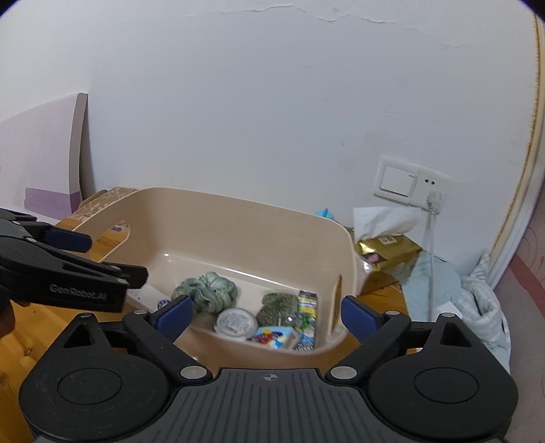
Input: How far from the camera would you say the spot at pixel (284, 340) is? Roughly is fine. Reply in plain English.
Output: The range from the camera to the spot at pixel (284, 340) is 24 cm.
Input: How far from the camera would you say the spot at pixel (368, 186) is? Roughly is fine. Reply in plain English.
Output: The range from the camera to the spot at pixel (368, 186) is 50 cm.
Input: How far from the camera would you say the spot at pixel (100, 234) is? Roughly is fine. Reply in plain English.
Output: The range from the camera to the spot at pixel (100, 234) is 27 cm.
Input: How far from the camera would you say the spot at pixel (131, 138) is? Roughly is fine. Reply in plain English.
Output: The range from the camera to the spot at pixel (131, 138) is 55 cm.
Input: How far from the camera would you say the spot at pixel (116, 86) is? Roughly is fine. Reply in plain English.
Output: The range from the camera to the spot at pixel (116, 86) is 48 cm.
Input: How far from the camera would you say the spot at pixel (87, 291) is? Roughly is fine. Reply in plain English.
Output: The range from the camera to the spot at pixel (87, 291) is 11 cm.
